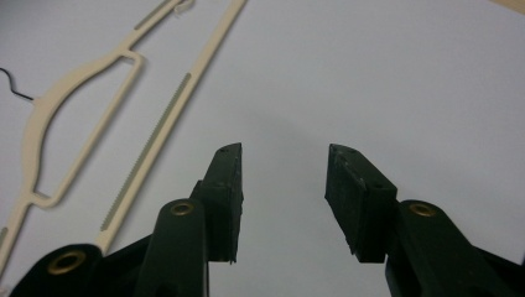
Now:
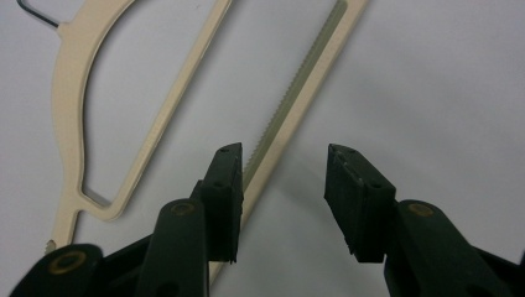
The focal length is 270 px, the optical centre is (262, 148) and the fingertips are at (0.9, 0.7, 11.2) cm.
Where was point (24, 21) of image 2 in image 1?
[12, 100]
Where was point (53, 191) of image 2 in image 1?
[12, 193]
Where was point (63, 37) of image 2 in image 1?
[35, 105]
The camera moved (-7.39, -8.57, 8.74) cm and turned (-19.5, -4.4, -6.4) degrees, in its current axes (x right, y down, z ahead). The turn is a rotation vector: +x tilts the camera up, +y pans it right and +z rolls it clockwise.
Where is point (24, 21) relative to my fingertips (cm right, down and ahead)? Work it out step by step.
In image 1: (12, 100)
Lens distortion: small
Corrected for the turn = (12, 100) rotated by (19.5, 4.4, 6.4) degrees = (28, -28)
Disparity in y = -28 − 21 = -49 px
Pixels from centre = -28 − 148 = -176 px
Depth = (focal length × move down − pixels from centre × move ahead) / disparity = (270 × (-8.57) − (-176) × 8.74) / (-49) = (-2313.9 − (-1538.24)) / (-49) = -775.66 / (-49) = 15.8 cm
Right of the camera = (x − centre x) × depth / focal length = (24 − 262) × 15.8 / 270 = -13.9 cm
Down from the camera = (y − centre y) × depth / focal length = (21 − 148) × 15.8 / 270 = -7.4 cm
From the fingertips = (right, down, depth) − fingertips = (-13.9, -7.4, 15.8) − (0.9, 0.7, 11.2) = (-14.8, -8.1, 4.6) cm
Would the fingertips close on that exact spot? no
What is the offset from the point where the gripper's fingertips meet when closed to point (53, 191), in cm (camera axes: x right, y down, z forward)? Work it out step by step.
In image 1: (12, 193)
Lens distortion: small
Corrected for the turn = (12, 193) rotated by (19.5, 4.4, 6.4) degrees = (46, 74)
Disparity in y = 74 − 191 = -117 px
Pixels from centre = 74 − 148 = -74 px
Depth = (focal length × move down − pixels from centre × move ahead) / disparity = (270 × (-8.57) − (-74) × 8.74) / (-117) = (-2313.9 − (-646.76)) / (-117) = -1667.14 / (-117) = 14.2 cm
Right of the camera = (x − centre x) × depth / focal length = (53 − 262) × 14.2 / 270 = -11.0 cm
Down from the camera = (y − centre y) × depth / focal length = (191 − 148) × 14.2 / 270 = 2.3 cm
From the fingertips = (right, down, depth) − fingertips = (-11.0, 2.3, 14.2) − (0.9, 0.7, 11.2) = (-11.9, 1.6, 3.0) cm
Would the fingertips close on that exact spot? no
